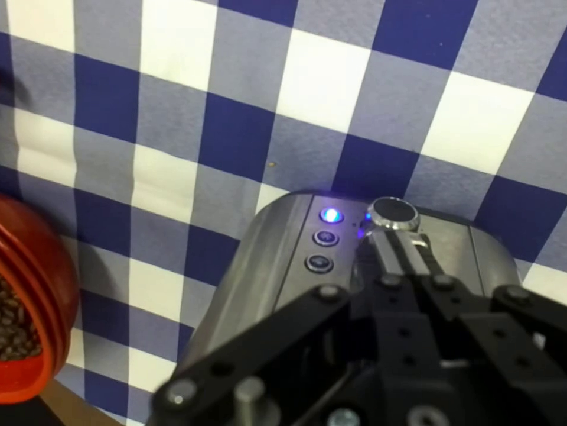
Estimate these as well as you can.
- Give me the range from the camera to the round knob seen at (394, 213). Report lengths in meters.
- About 0.194 m.
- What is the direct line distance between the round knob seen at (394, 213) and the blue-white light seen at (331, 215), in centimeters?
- About 3.2 cm.
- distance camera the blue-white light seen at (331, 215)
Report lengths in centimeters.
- About 21.1 cm.
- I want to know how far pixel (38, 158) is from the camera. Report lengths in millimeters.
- About 293 mm.
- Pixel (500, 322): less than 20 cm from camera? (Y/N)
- Y.
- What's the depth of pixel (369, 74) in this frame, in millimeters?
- About 218 mm.
